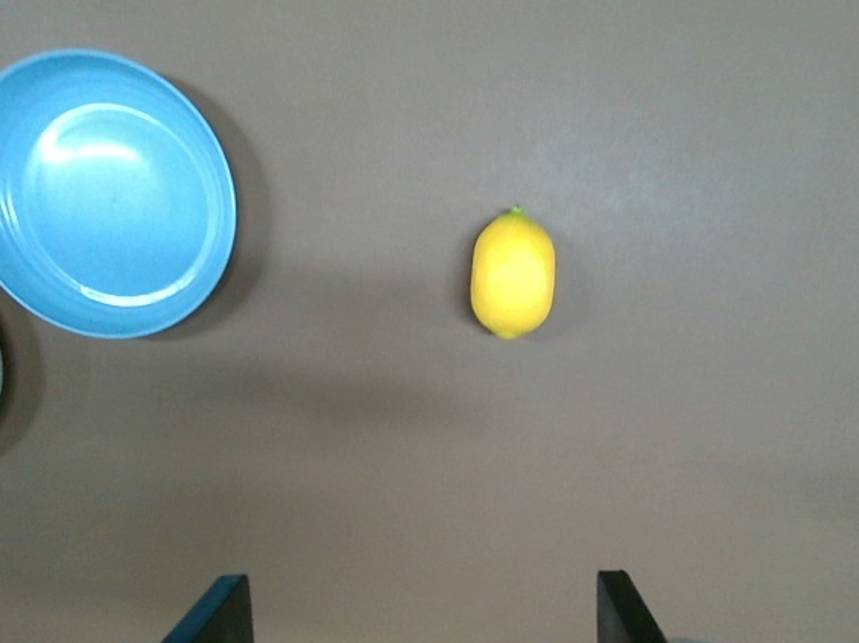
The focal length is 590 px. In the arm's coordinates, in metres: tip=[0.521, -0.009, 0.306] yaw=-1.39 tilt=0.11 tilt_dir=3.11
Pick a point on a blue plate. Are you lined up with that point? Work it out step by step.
Blue plate: at (104, 192)
Where the gripper would land: (454, 356)
Error right in the image ≈ -0.258 m
Error up in the image ≈ 0.129 m
Image right, in the arm's axes = (cos(yaw), sin(yaw)) = (cos(-1.39), sin(-1.39)) = (0.180, -0.984)
Image up, in the arm's axes = (-sin(yaw), cos(yaw)) = (0.984, 0.180)
Move = error right · image right + error up · image up = -0.258 · (0.180, -0.984) + 0.129 · (0.984, 0.180) = (0.080, 0.277) m
Goal = tip + move = (0.521, -0.009) + (0.080, 0.277) = (0.601, 0.268) m
Distance to move = √(0.080² + 0.277²) = 0.288 m
Lined up (within 0.02 m)? 0.288 ≥ 0.02, so no
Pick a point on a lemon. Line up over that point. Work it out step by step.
Lemon: at (513, 275)
Where the gripper would land: (454, 356)
Error right in the image ≈ 0.042 m
Error up in the image ≈ 0.067 m
Image right, in the arm's axes = (cos(yaw), sin(yaw)) = (cos(-1.39), sin(-1.39)) = (0.180, -0.984)
Image up, in the arm's axes = (-sin(yaw), cos(yaw)) = (0.984, 0.180)
Move = error right · image right + error up · image up = 0.042 · (0.180, -0.984) + 0.067 · (0.984, 0.180) = (0.073, -0.029) m
Goal = tip + move = (0.521, -0.009) + (0.073, -0.029) = (0.594, -0.038) m
Distance to move = √(0.073² + (-0.029)²) = 0.079 m
Lined up before the move (within 0.02 m)? 0.079 ≥ 0.02, so no
